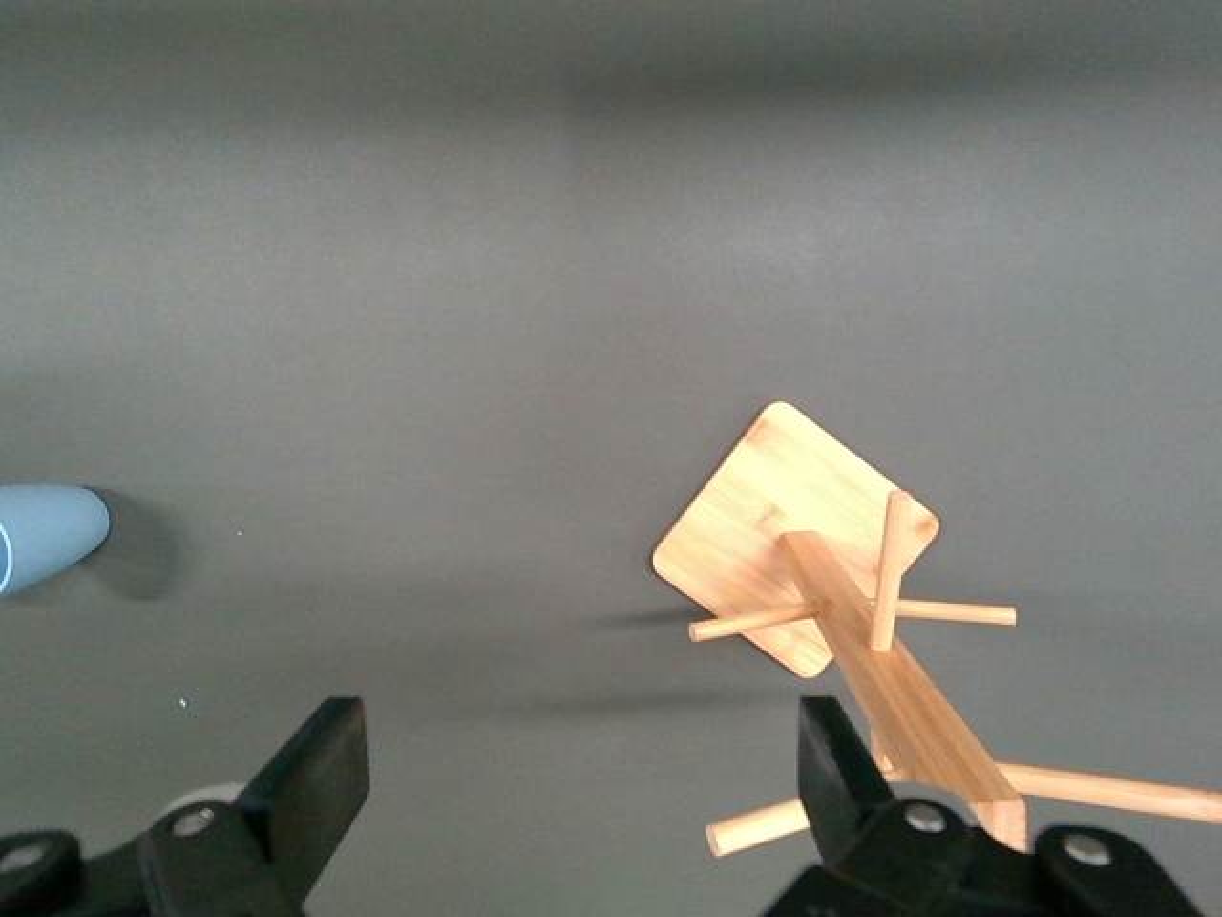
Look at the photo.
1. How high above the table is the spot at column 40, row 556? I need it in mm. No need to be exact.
82 millimeters
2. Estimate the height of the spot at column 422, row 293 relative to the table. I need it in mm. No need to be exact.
0 millimeters
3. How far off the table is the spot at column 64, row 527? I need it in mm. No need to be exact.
54 millimeters
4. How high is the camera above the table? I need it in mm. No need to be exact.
554 millimeters
